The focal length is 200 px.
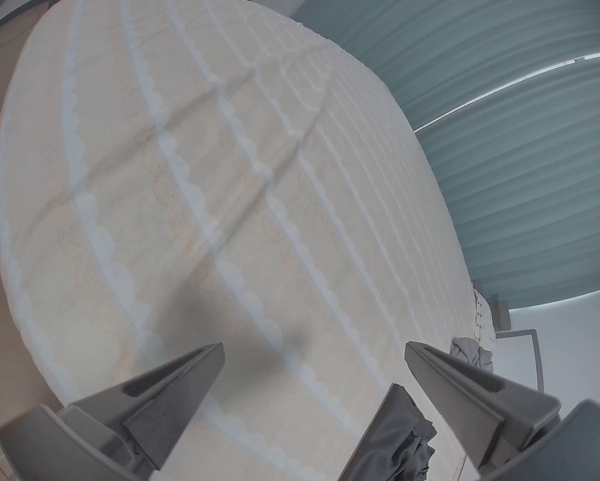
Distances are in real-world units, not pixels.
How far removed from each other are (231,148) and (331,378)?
25.6 cm

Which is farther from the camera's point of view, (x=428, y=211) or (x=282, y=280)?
(x=428, y=211)

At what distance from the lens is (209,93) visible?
0.574ft

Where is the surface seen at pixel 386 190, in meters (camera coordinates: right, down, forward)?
(0.183, -0.107, 0.391)

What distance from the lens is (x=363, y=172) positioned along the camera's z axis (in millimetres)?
342

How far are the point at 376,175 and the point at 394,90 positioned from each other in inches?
54.33

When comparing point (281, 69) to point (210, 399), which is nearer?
point (210, 399)

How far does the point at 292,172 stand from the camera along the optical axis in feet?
0.73

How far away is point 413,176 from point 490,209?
1.08 meters

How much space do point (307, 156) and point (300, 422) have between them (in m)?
0.30

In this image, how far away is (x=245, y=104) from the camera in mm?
203

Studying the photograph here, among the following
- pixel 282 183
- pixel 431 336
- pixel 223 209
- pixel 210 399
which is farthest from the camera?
pixel 431 336

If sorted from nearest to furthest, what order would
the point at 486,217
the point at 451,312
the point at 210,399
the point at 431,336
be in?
the point at 210,399
the point at 431,336
the point at 451,312
the point at 486,217

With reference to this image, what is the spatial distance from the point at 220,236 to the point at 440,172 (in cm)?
160.2

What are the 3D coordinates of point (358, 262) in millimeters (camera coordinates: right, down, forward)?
(78, 29, 258)

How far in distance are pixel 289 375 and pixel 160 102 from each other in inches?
10.85

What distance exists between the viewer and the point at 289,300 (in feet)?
0.58

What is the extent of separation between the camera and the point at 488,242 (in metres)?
1.13

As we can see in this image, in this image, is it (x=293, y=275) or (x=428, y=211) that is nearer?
(x=293, y=275)

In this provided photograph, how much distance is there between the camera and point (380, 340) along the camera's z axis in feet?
0.81

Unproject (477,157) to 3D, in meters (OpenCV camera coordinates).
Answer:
(1.206, -0.595, 0.991)

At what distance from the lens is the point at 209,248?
145 millimetres

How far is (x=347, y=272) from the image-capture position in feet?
0.78
